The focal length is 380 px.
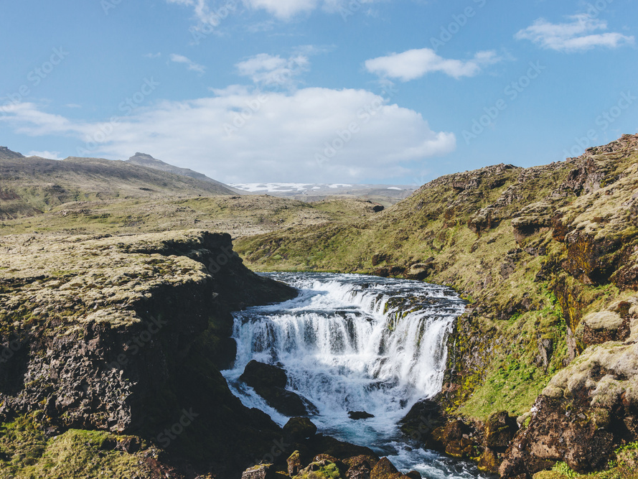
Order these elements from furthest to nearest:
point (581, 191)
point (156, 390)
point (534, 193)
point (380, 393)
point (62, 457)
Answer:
point (534, 193)
point (581, 191)
point (380, 393)
point (156, 390)
point (62, 457)

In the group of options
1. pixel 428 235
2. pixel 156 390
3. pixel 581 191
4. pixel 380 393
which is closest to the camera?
pixel 156 390

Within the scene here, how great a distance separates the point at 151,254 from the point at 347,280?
1472 inches

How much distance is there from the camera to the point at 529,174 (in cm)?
7042

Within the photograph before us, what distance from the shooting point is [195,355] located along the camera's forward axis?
1203 inches

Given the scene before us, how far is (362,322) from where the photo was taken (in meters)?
42.7

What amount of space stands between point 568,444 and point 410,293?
102ft

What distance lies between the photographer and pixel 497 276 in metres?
44.6

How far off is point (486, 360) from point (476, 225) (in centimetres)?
3874

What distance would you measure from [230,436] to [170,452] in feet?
16.0

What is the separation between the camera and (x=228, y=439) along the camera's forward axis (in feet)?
80.8

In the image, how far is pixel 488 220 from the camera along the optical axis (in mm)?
63518

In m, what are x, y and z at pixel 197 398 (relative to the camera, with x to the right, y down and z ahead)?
(-8.57, 11.20, 26.42)

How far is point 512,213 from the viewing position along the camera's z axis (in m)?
61.5

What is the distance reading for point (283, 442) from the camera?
83.0ft

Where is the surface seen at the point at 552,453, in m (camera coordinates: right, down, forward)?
(11.87, 10.91, 19.70)

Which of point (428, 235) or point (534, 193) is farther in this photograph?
point (428, 235)

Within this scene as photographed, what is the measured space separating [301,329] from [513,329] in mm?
21825

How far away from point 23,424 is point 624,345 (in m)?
31.2

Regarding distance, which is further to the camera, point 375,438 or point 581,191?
point 581,191

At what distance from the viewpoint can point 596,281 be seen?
25123mm

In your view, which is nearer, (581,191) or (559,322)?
(559,322)

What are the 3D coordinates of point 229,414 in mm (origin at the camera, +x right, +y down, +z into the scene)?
(-6365, 12406, 26573)
